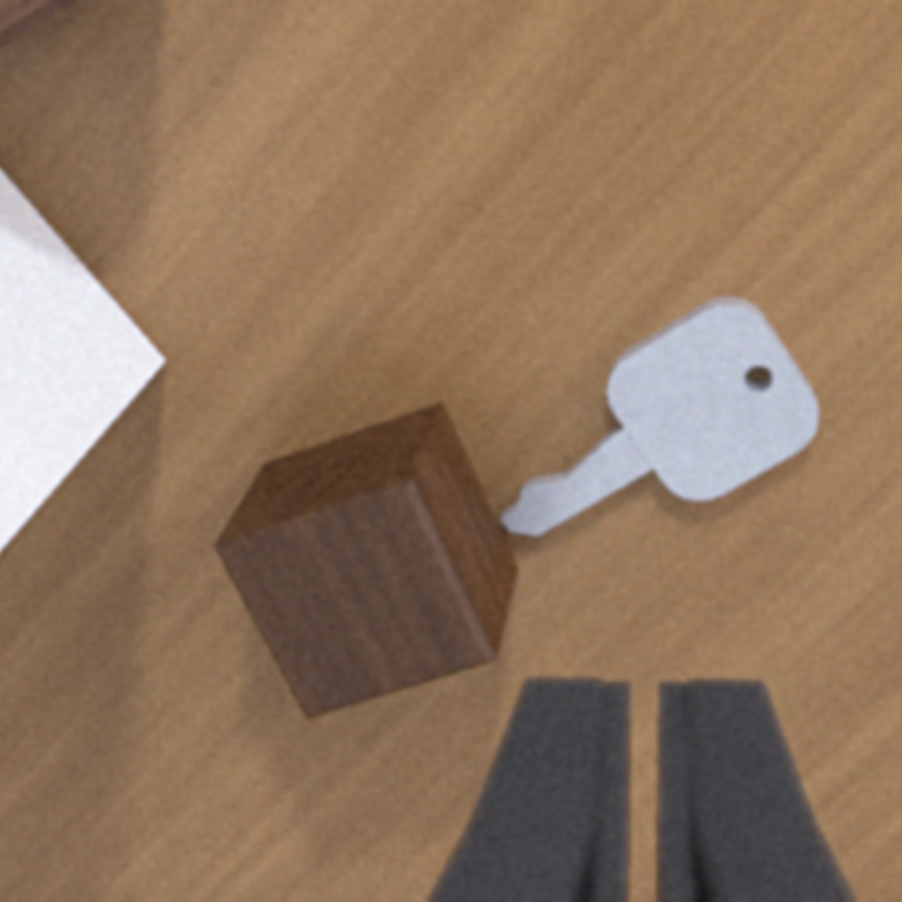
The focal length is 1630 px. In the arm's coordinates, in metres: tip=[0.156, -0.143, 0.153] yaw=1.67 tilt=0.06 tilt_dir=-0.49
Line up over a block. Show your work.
Block: at (372, 562)
Where the gripper would land: (676, 304)
Gap right in the picture ≈ -0.038 m
Gap up in the picture ≈ -0.025 m
Picture right, in the arm's axes = (cos(yaw), sin(yaw)) = (cos(1.67), sin(1.67)) = (-0.099, 0.995)
Picture up, in the arm's axes = (-sin(yaw), cos(yaw)) = (-0.995, -0.099)
Move = gap right * picture right + gap up * picture up = -0.038 * (-0.099, 0.995) + (-0.025) * (-0.995, -0.099) = (0.029, -0.035) m
Goal = tip + move = (0.156, -0.143) + (0.029, -0.035) = (0.185, -0.178) m
Length of the move = sqrt(0.029^2 + (-0.035)^2) = 0.045 m
Lined up before moving (within 0.02 m)? 0.045 >= 0.02, so no
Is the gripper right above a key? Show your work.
Key: at (687, 417)
Where the gripper would land: (676, 304)
Gap right in the picture ≈ 0.003 m
Gap up in the picture ≈ -0.014 m
Picture right, in the arm's axes = (cos(yaw), sin(yaw)) = (cos(1.67), sin(1.67)) = (-0.099, 0.995)
Picture up, in the arm's axes = (-sin(yaw), cos(yaw)) = (-0.995, -0.099)
Move = gap right * picture right + gap up * picture up = 0.003 * (-0.099, 0.995) + (-0.014) * (-0.995, -0.099) = (0.014, 0.004) m
Goal = tip + move = (0.156, -0.143) + (0.014, 0.004) = (0.170, -0.139) m
Length of the move = sqrt(0.014^2 + 0.004^2) = 0.015 m
Lined up (within 0.02 m)? 0.015 < 0.02, so yes
